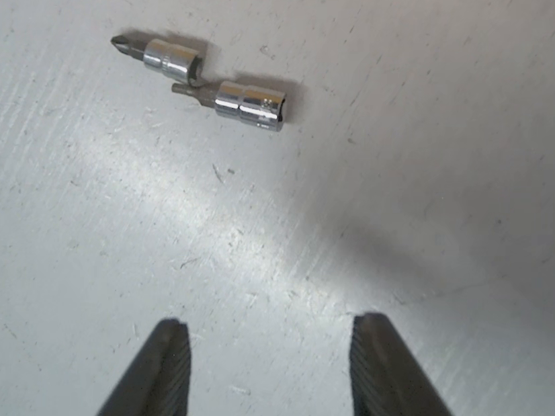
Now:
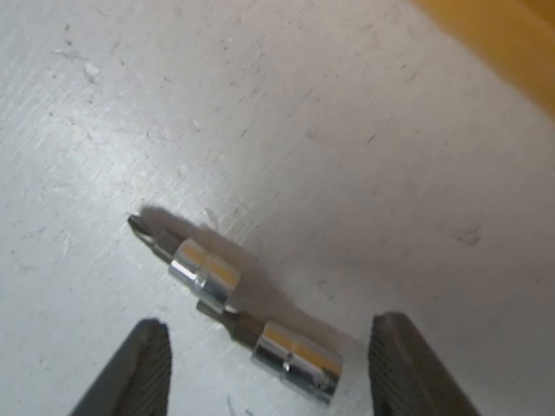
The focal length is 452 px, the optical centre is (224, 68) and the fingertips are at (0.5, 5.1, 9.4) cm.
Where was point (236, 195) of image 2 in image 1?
[187, 2]
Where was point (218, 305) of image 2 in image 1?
[186, 81]
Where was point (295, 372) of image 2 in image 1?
[250, 115]
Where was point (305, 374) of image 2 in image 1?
[258, 115]
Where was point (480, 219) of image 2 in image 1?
out of view
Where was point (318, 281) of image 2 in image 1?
[261, 47]
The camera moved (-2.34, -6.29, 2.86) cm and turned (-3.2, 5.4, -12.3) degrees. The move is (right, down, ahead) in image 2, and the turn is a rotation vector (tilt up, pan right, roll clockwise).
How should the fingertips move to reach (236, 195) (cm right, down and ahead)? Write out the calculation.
In image 1: (187, 2)
Lens distortion: small
Without the rotation = (187, 2) rotated by (3.2, -5.4, 12.3) degrees = (161, -36)
Disparity in y = -36 − 195 = -231 px
Pixels from centre = -36 − 68 = -104 px
Depth = (focal length × move down − pixels from centre × move ahead) / disparity = (452 × (-6.29) − (-104) × 2.86) / (-231) = (-2843.08 − (-297.44)) / (-231) = -2545.64 / (-231) = 11.0 cm
Right of the camera ≈ 0.3 cm
Down from the camera ≈ 2.9 cm
Offset = (right, down, depth) − fingertips = (0.3, 2.9, 11.0) − (0.5, 5.1, 9.4) = (-0.2, -2.2, 1.6) cm
Would the fingertips close on that exact spot? no
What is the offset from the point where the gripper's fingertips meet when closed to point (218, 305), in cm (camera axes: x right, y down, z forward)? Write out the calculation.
In image 1: (186, 81)
Lens distortion: small
Without the rotation = (186, 81) rotated by (3.2, -5.4, 12.3) degrees = (144, 43)
Disparity in y = 43 − 305 = -262 px
Pixels from centre = 43 − 68 = -25 px
Depth = (focal length × move down − pixels from centre × move ahead) / disparity = (452 × (-6.29) − (-25) × 2.86) / (-262) = (-2843.08 − (-71.5)) / (-262) = -2771.58 / (-262) = 10.6 cm
Right of the camera ≈ -0.2 cm
Down from the camera ≈ 5.2 cm
Offset = (right, down, depth) − fingertips = (-0.2, 5.2, 10.6) − (0.5, 5.1, 9.4) = (-0.7, 0.1, 1.2) cm
Would the fingertips close on that exact spot? maybe
